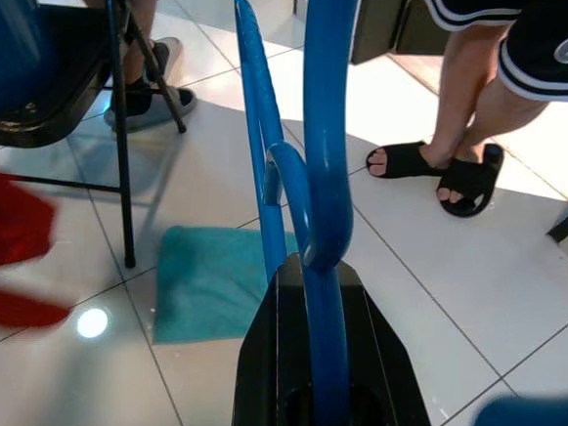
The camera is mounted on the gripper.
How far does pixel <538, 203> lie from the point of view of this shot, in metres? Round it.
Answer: 1.02 metres.
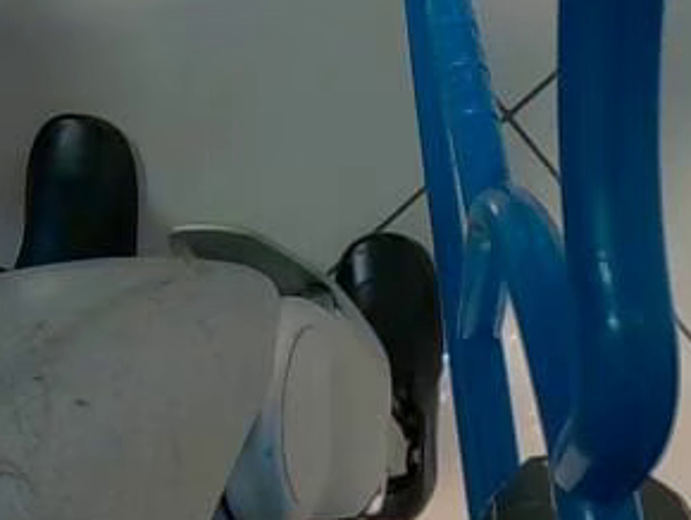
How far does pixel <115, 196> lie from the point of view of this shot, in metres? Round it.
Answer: 0.62 metres.
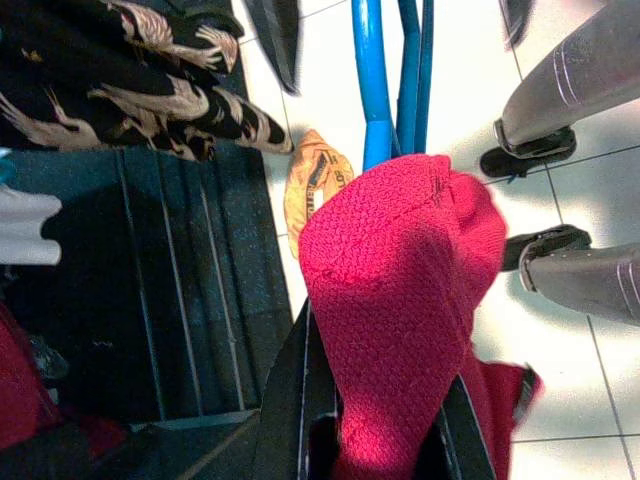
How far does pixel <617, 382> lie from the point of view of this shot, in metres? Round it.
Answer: 0.75 metres.
